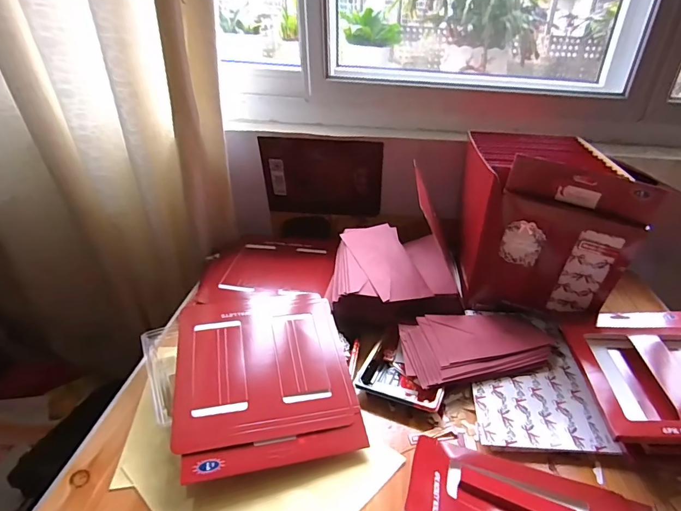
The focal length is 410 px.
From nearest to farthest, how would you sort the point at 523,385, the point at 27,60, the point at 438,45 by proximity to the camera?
the point at 523,385
the point at 27,60
the point at 438,45

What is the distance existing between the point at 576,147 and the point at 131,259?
2.902ft

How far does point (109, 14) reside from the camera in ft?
2.184

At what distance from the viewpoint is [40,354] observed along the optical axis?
1135 mm

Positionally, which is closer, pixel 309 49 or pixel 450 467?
pixel 450 467

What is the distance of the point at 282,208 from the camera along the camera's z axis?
89.9 centimetres

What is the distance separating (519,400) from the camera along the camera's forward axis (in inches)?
19.29

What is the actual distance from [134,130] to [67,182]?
0.637ft

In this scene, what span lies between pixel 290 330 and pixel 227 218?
35.5 cm

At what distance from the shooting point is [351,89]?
2.734 feet

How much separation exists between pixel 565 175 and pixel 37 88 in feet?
2.744

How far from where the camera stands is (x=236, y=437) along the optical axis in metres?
0.441

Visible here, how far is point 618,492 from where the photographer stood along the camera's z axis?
390mm

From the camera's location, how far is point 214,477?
40.7 cm

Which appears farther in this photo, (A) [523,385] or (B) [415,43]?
(B) [415,43]

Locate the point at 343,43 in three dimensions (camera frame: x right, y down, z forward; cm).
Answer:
(1.8, -55.9, 116.6)

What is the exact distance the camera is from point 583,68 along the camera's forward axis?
1.218 meters

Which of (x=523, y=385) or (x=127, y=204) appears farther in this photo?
(x=127, y=204)

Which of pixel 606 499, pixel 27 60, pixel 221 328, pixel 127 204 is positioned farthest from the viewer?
pixel 127 204

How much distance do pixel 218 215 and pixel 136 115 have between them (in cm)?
20.3

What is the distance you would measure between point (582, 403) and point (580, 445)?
6.6 centimetres

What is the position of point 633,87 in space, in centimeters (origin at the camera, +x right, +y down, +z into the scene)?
(55.0, -31.2, 74.2)

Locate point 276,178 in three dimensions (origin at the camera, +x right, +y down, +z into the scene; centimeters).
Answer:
(-12.2, -14.8, 85.6)
